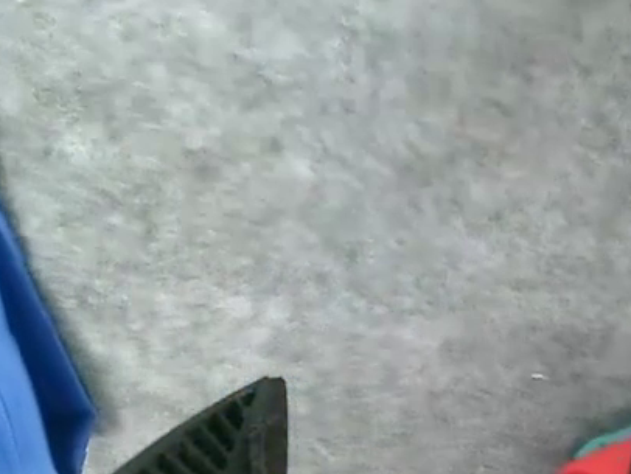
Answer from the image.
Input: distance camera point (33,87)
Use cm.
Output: 17.5 centimeters
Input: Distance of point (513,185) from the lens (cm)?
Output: 17.8 centimeters
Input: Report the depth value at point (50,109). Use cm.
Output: 17.6 centimeters
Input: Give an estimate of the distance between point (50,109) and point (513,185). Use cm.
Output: 11.6 centimeters
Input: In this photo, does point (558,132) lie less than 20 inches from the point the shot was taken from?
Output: yep
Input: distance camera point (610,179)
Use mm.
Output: 178 millimeters
